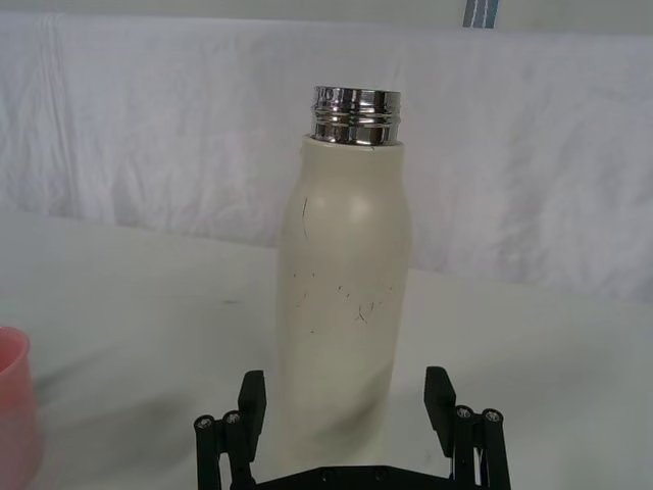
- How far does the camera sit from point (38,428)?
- 9.5in.
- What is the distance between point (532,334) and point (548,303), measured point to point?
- 3.4in.
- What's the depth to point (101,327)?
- 15.3in.
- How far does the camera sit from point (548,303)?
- 19.0in.
